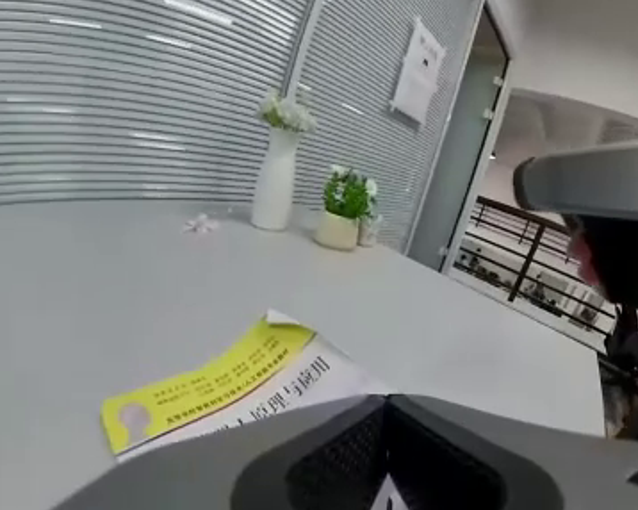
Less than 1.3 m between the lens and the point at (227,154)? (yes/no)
Yes

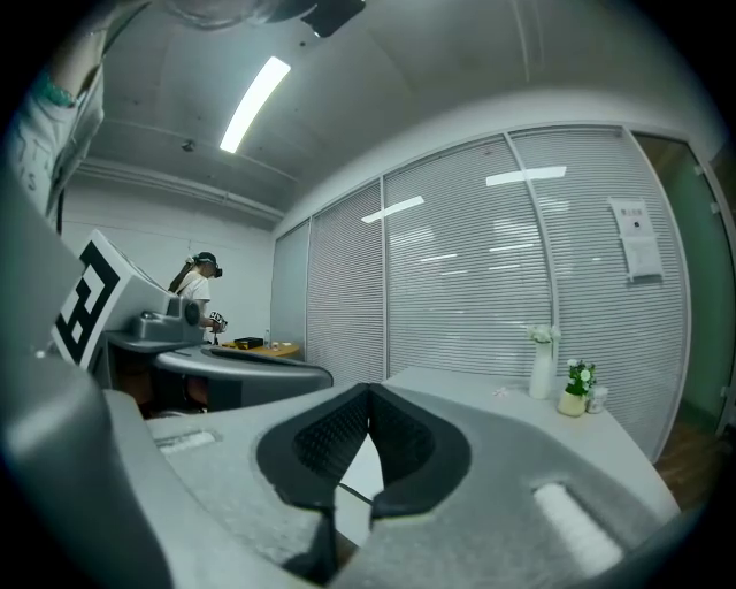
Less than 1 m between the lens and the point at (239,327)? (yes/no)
No

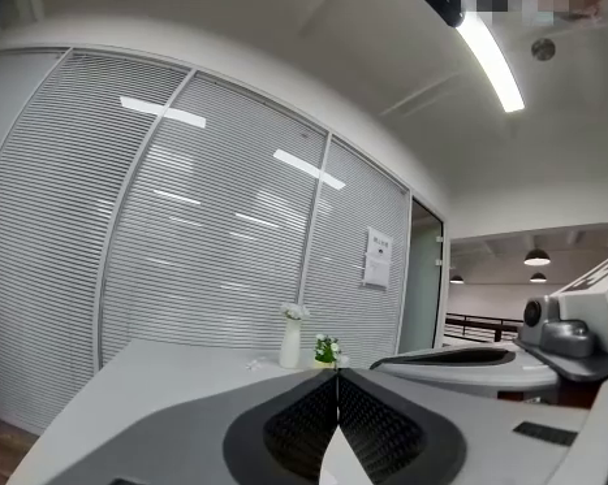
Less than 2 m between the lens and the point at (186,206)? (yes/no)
Yes

